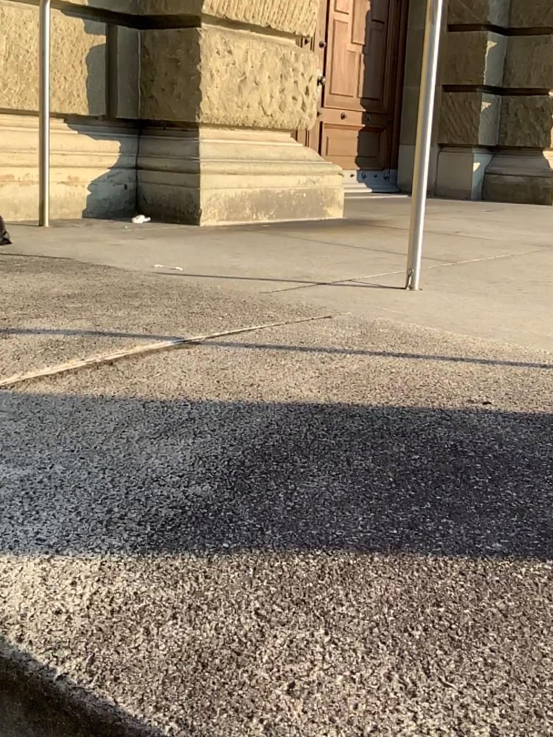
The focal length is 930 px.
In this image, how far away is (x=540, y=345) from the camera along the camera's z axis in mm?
2053

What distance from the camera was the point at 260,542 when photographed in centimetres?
98

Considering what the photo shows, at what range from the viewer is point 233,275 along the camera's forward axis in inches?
109

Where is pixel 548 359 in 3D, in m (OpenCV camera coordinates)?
(0.57, -0.02, 1.91)

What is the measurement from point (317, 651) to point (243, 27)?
432 cm

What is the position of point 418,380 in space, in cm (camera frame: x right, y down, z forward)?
(25, 2, 162)

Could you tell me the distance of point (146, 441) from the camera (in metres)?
1.25

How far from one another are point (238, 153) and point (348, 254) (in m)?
1.19

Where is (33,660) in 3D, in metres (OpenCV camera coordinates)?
(-0.20, 0.24, 0.79)

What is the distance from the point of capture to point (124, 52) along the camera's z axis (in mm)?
4650

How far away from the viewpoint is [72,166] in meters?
4.37

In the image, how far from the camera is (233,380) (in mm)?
1545

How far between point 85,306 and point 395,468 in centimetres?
109

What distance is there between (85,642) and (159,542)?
0.63 ft

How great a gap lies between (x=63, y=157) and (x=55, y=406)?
3210mm

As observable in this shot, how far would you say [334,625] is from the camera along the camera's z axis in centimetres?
83

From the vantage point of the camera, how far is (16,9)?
4082 mm
